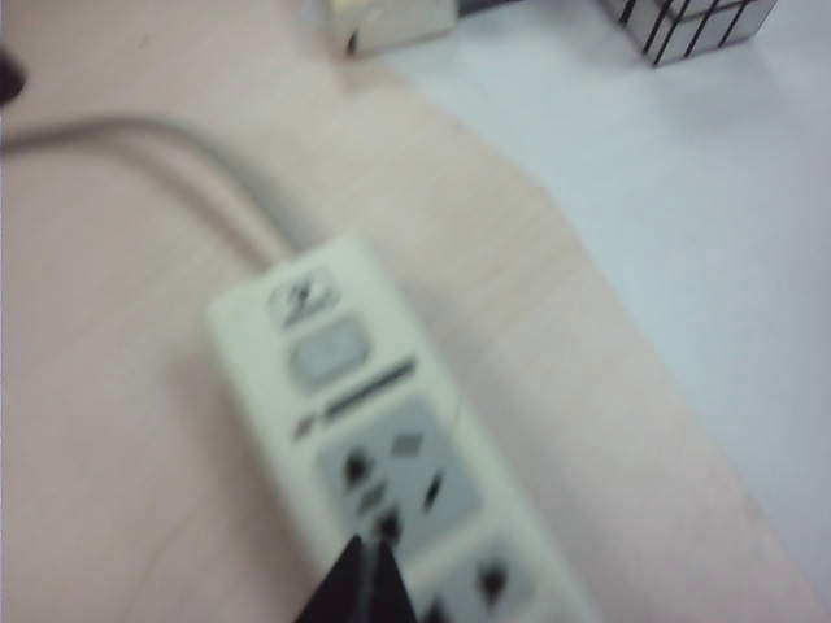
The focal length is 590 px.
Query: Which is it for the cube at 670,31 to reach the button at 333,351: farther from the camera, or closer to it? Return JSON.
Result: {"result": "closer"}
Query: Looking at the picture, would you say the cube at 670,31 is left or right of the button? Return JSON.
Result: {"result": "right"}
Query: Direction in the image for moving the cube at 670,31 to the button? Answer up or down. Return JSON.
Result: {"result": "down"}
